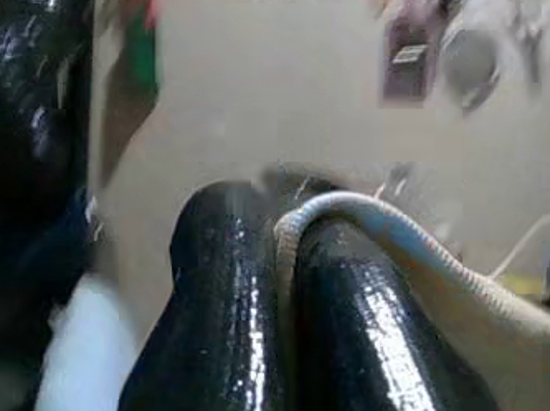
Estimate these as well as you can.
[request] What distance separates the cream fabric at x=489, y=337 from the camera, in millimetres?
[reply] 104 millimetres.
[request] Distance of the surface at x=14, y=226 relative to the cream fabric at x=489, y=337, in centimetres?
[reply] 67.4 centimetres.
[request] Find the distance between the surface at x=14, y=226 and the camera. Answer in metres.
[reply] 0.700 metres.
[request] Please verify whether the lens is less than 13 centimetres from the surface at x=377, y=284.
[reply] Yes.
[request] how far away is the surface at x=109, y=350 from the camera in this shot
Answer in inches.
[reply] 20.7 inches.
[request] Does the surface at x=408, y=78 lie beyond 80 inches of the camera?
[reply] No.
